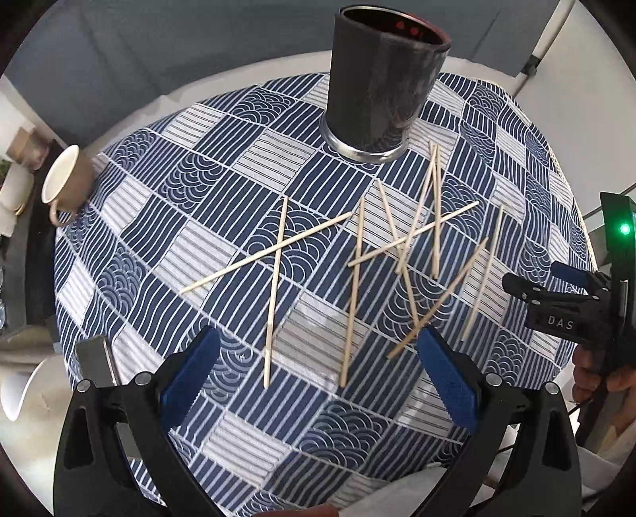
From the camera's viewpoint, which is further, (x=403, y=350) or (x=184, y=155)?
(x=184, y=155)

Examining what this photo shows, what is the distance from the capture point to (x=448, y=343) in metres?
0.218

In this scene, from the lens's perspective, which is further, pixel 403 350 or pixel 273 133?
pixel 273 133

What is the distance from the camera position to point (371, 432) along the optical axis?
0.629ft

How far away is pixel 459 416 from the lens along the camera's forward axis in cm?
6.4

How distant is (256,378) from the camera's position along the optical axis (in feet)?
0.664

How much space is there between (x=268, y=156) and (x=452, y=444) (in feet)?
1.313

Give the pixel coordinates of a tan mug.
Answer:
(66, 183)

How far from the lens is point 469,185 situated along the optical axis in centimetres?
26.8

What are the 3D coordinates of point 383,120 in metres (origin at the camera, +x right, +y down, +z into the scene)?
(0.065, -0.138, 0.208)

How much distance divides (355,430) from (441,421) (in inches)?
3.78

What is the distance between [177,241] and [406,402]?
291 millimetres

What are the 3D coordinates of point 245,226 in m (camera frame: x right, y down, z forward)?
(-0.074, -0.033, 0.240)

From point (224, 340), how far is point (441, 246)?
0.244 m

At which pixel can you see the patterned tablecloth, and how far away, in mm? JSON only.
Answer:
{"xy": [223, 247], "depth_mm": 233}

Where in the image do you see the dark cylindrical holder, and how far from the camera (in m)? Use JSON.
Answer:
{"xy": [377, 84], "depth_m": 0.165}

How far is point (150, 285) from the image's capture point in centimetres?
21.8

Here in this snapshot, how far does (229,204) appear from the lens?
0.246 meters

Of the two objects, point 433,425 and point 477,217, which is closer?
point 433,425

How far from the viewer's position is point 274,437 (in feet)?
0.614
